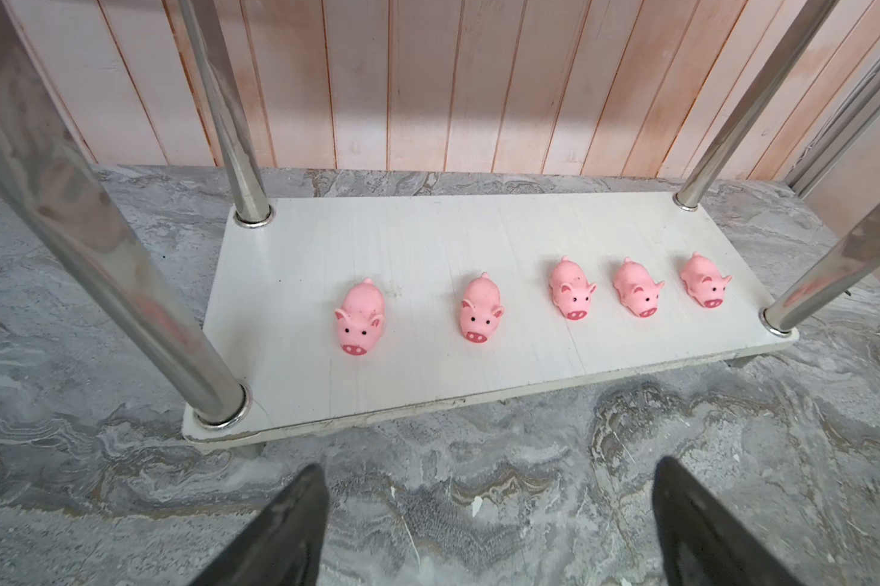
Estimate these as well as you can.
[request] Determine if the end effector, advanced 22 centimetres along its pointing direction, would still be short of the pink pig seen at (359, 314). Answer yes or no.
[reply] no
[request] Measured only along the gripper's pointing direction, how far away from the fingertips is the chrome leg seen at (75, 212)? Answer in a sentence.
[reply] Only counting the approach direction, the chrome leg seen at (75, 212) is forward of the fingertip plane by 5.8 centimetres.
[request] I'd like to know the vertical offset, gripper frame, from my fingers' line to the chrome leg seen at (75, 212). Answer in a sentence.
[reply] In the end effector frame, the vertical misalignment between the approach axis and the chrome leg seen at (75, 212) is 4.0 centimetres up.
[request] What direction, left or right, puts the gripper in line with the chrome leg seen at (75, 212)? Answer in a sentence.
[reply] Horizontally, the chrome leg seen at (75, 212) is offset from the gripper to the left.
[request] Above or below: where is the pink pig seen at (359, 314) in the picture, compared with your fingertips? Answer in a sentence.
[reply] In the picture, the pink pig seen at (359, 314) is above the fingertips.
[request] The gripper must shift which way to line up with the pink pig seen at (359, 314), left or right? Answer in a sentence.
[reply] Relative to the gripper, the pink pig seen at (359, 314) is on the left.
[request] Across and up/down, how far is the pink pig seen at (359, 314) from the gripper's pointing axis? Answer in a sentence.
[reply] To line the gripper up with the pink pig seen at (359, 314) in its own frame, it should move 9.0 centimetres left and 7.4 centimetres down.
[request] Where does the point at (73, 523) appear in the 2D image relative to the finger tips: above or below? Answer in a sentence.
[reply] The point at (73, 523) appears below the finger tips in the 2D image.
